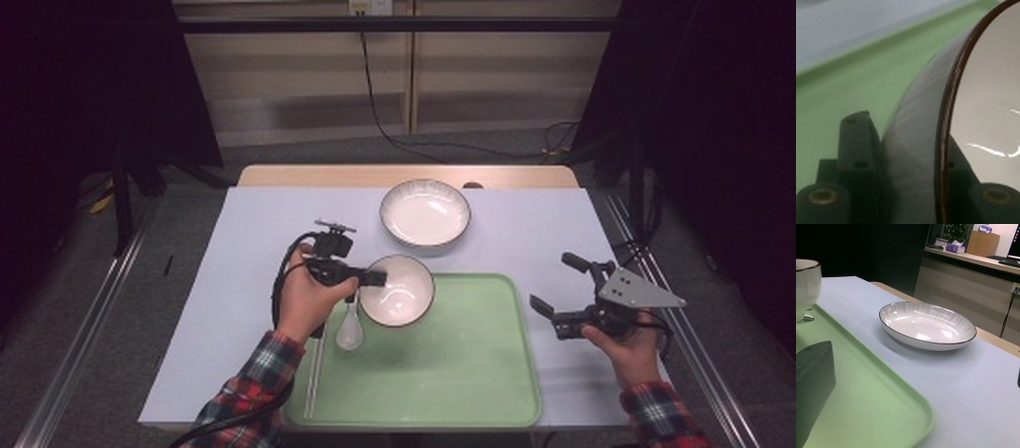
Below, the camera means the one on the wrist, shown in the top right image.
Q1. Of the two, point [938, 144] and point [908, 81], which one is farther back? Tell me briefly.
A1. Of point [938, 144] and point [908, 81], the more remote from the camera is point [908, 81].

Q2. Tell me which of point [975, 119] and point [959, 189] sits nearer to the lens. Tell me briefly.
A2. Of point [975, 119] and point [959, 189], the lower depth value goes to point [959, 189].

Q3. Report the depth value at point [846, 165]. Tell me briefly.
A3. The distance from the camera to point [846, 165] is 7.6 cm.

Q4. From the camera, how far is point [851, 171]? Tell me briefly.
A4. The distance from the camera to point [851, 171] is 7.4 cm.

